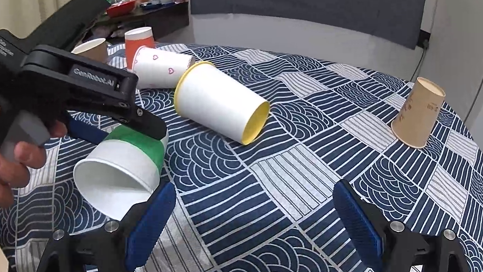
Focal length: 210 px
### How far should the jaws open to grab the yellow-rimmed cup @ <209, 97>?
Roughly 59 millimetres

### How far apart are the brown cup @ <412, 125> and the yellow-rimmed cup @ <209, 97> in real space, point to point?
Roughly 270 millimetres

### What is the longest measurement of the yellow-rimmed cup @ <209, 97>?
Roughly 108 millimetres

